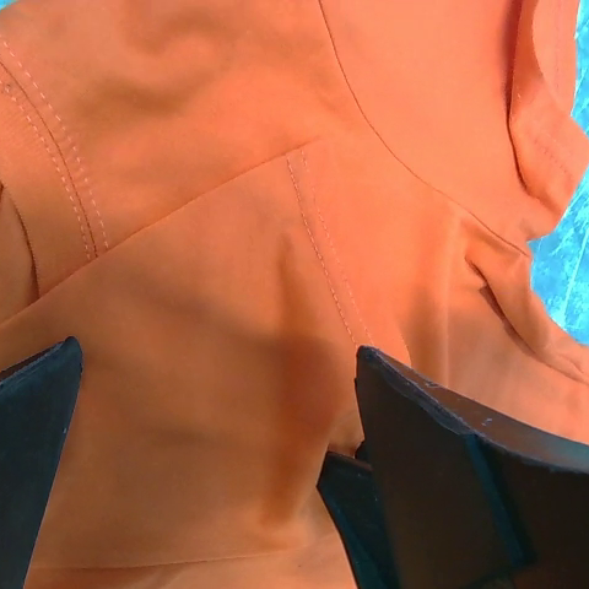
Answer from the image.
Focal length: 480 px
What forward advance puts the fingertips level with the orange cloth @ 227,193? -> About 0.057 m along the axis.
